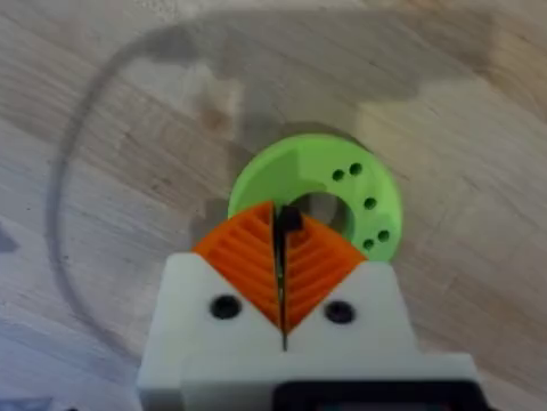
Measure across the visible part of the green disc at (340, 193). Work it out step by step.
Physical span ≈ 7.6 cm
Edges: (246, 165), (401, 212)
Span in pixels = √((401 − 246)² + (212 − 165)²) = 162 px
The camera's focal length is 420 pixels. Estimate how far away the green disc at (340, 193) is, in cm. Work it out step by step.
Distance = focal length × physical span ÷ span in pixels = 420 × 7.6 ÷ 162 = 19.7 cm
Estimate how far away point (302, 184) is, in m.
0.189
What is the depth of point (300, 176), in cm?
18.8
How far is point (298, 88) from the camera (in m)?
0.202
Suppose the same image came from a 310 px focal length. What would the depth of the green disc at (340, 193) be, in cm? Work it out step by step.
Distance = focal length × physical span ÷ span in pixels = 310 × 7.6 ÷ 162 = 14.5 cm
